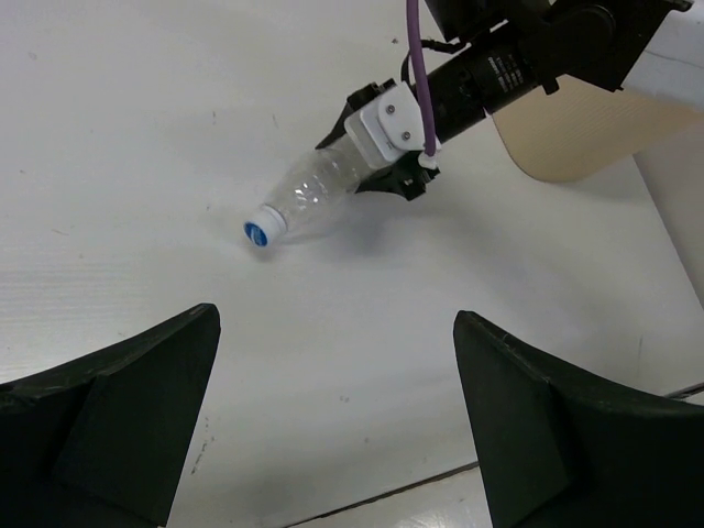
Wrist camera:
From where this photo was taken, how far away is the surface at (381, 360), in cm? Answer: Approximately 41.4 centimetres.
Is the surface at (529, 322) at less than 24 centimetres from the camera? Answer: No.
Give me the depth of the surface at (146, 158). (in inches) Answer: Approximately 15.0 inches.
